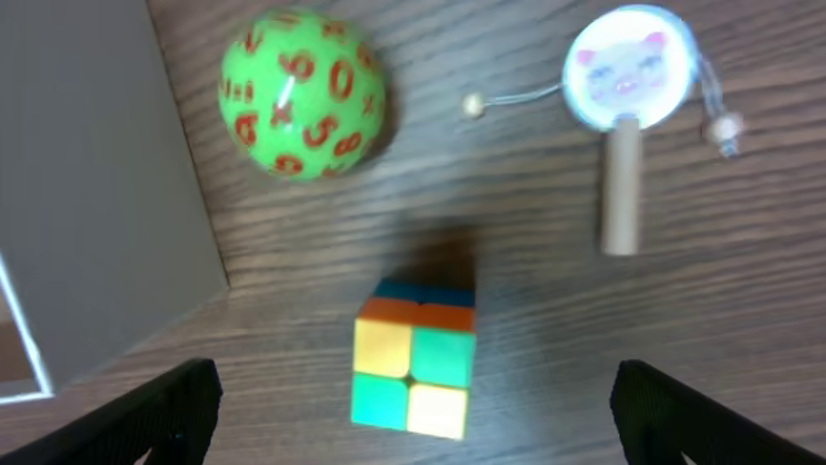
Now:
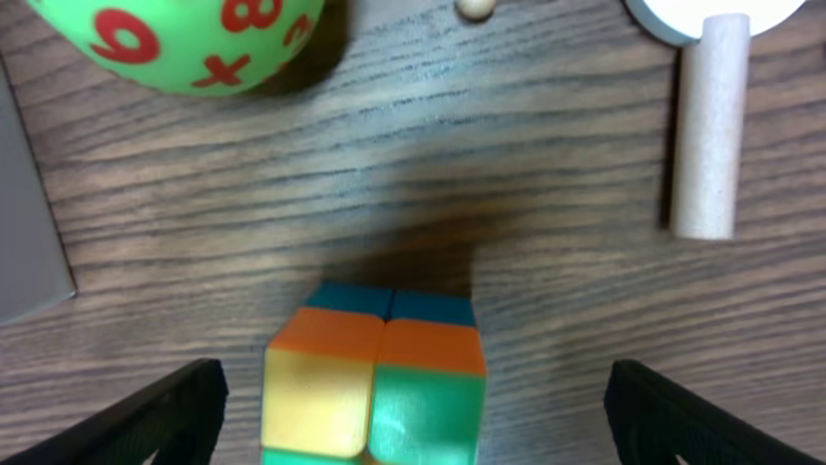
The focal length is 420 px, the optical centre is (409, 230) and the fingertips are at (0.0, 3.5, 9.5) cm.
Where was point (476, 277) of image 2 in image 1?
[479, 277]
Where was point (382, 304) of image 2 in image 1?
[418, 294]
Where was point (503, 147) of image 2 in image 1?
[494, 195]
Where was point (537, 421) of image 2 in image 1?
[523, 372]
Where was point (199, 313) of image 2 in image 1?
[303, 300]
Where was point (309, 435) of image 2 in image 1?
[379, 366]
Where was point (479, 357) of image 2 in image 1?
[471, 324]
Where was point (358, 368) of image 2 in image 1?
[403, 330]
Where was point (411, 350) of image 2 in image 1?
[432, 320]
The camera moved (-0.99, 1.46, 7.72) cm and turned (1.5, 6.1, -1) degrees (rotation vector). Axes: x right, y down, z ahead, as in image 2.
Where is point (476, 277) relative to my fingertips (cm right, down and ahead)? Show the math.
In image 1: (479, 277)
Lens distortion: small
With the camera's turn undone = (479, 277) rotated by (-1.5, -6.1, 1) degrees = (433, 288)
Parallax in x = 433 − 476 = -43 px
Pixels from centre = 433 − 409 = 24 px
Depth = (focal length × move right − pixels from centre × move ahead) / parallax = (420 × (-0.99) − 24 × 7.72) / (-43) = (-415.8 − 185.28) / (-43) = -601.08 / (-43) = 14.0 cm
Right of the camera = (x − centre x) × depth / focal length = (476 − 409) × 14.0 / 420 = 2.2 cm
Down from the camera = (y − centre y) × depth / focal length = (277 − 230) × 14.0 / 420 = 1.6 cm
Offset = (right, down, depth) − fingertips = (2.2, 1.6, 14.0) − (0.0, 3.5, 9.5) = (2.2, -1.9, 4.5) cm
Between the fingers? no
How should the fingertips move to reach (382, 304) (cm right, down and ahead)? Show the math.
In image 1: (418, 294)
Lens distortion: small
With the camera's turn undone = (418, 294) rotated by (-1.5, -6.1, 1) degrees = (372, 305)
Parallax in x = 372 − 382 = -10 px
Pixels from centre = 372 − 409 = -37 px
Depth = (focal length × move right − pixels from centre × move ahead) / parallax = (420 × (-0.99) − (-37) × 7.72) / (-10) = (-415.8 − (-285.64)) / (-10) = -130.16 / (-10) = 13.0 cm
Right of the camera = (x − centre x) × depth / focal length = (382 − 409) × 13.0 / 420 = -0.8 cm
Down from the camera = (y − centre y) × depth / focal length = (304 − 230) × 13.0 / 420 = 2.3 cm
Offset = (right, down, depth) − fingertips = (-0.8, 2.3, 13.0) − (0.0, 3.5, 9.5) = (-0.8, -1.2, 3.5) cm
Between the fingers? no
